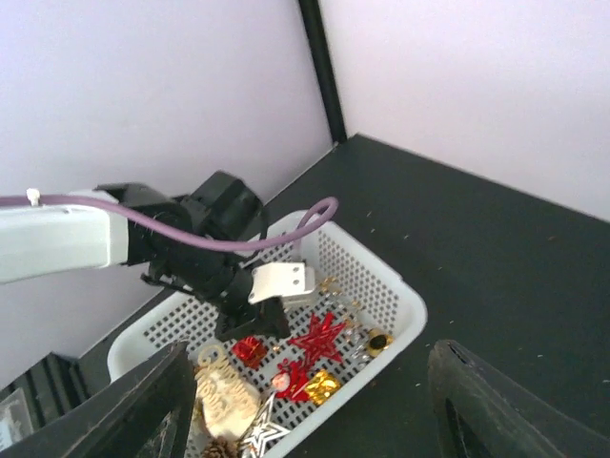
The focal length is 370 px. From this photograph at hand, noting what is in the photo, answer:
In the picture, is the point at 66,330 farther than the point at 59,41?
Yes

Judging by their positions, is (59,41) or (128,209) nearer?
(128,209)

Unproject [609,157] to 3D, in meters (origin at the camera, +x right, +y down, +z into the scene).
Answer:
(0.394, -0.093, 0.471)

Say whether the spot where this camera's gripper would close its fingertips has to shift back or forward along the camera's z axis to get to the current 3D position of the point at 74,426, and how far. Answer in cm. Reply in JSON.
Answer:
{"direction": "back", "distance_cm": 4.1}

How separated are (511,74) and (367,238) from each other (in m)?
0.32

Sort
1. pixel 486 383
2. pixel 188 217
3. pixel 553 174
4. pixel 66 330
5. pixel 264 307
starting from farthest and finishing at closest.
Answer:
pixel 66 330
pixel 553 174
pixel 264 307
pixel 188 217
pixel 486 383

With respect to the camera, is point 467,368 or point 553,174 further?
point 553,174

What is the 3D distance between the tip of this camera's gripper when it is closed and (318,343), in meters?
0.45

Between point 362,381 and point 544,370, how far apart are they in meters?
0.23

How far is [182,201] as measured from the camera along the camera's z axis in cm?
39.4

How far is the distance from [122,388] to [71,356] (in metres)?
0.76

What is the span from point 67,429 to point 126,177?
63.6 cm

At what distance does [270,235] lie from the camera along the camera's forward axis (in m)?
0.59

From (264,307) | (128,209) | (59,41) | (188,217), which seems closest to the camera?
(128,209)

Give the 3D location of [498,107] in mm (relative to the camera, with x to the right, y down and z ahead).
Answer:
(285, -177, 534)

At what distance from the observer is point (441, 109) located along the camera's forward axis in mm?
608

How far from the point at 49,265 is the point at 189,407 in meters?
0.26

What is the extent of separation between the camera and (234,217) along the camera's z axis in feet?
1.32

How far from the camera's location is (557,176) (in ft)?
1.77

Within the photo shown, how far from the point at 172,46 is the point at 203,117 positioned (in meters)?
0.13

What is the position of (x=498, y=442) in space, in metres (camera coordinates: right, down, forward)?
(0.034, 0.036, 0.063)

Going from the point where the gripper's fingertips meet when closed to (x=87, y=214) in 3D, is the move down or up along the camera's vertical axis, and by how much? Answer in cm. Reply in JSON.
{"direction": "up", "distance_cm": 4.6}

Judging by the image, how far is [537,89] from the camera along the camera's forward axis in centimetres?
47.9

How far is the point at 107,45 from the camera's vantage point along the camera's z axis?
531mm

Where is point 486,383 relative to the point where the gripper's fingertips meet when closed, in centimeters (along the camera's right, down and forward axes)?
(3.1, -0.6, -2.9)

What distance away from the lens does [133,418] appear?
0.209 ft

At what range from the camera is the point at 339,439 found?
453mm
